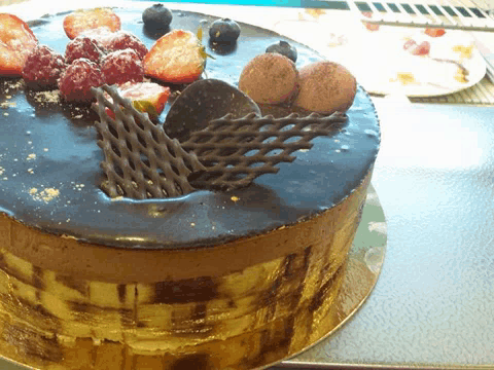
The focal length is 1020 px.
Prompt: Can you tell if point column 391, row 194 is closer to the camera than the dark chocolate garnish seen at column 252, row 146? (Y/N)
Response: N

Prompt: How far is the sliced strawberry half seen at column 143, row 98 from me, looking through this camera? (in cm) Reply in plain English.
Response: The depth of the sliced strawberry half seen at column 143, row 98 is 51.1cm.

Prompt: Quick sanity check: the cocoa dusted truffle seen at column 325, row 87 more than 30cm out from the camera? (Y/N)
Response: Y

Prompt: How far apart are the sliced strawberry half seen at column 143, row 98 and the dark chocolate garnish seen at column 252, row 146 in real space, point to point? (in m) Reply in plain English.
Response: The vector from the sliced strawberry half seen at column 143, row 98 to the dark chocolate garnish seen at column 252, row 146 has a length of 0.079m.

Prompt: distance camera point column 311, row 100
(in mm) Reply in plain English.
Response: Along the camera's viewing axis, point column 311, row 100 is 528mm out.

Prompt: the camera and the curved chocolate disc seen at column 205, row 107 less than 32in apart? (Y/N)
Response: Y

